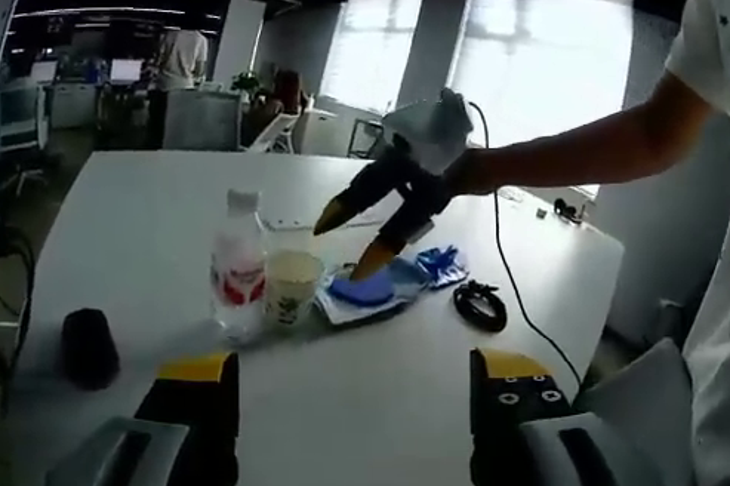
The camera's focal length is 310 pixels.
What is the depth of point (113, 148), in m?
2.727
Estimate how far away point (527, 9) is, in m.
2.106
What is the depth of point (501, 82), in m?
2.480
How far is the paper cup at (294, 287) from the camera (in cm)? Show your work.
True size ≈ 9.3 cm
Endpoints: (292, 327), (296, 251)
Size in pixels = √((296 - 292)² + (327 - 251)²) = 76 px
Depth = focal length · true size / size in pixels = 310 · 9.3 / 76 = 37.9 cm
